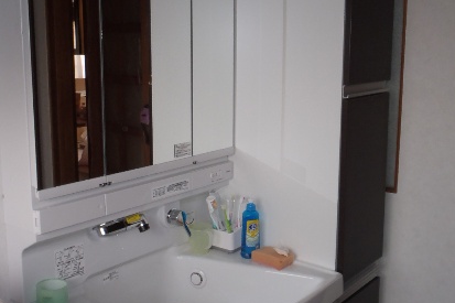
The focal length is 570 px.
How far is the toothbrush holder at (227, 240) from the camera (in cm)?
196.2
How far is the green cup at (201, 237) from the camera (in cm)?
192.0
